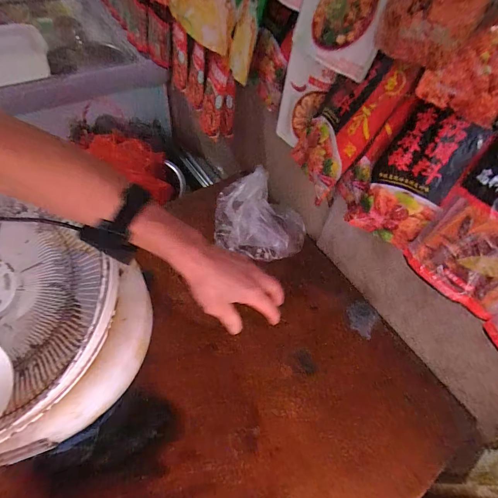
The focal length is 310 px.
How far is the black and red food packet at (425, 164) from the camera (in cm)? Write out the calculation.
Endpoints: (451, 111), (364, 230)
Actual span ≈ 22.0 cm
Apparent span = √((451 - 364)² + (230 - 111)²) = 147 px
Distance from the camera = focal length · actual span / apparent span = 310 · 22.0 / 147 = 46.4 cm
